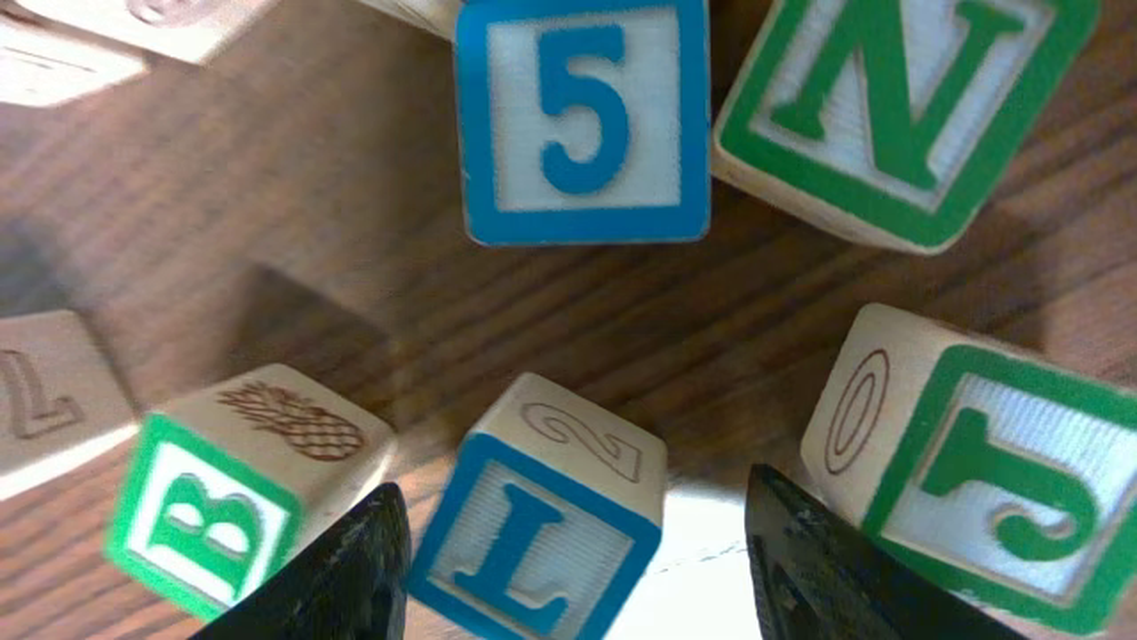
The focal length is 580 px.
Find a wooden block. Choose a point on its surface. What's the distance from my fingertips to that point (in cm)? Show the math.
Where the fingertips would meet: at (561, 529), depth ≈ 9.5 cm
Wooden block: at (539, 544), depth ≈ 7.9 cm
Forward = object depth - fingertip depth = 7.9 - 9.5 = -1.6 cm
Right of the fingertips ≈ -0.3 cm
Down from the fingertips ≈ -0.4 cm
Straight-line distance = √(forward² + right² + down²) = √((-1.6)² + (-0.3)² + (-0.4)²) = 1.7 cm
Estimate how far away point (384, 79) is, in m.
0.10
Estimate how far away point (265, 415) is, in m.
0.10
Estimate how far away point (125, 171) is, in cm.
11.6
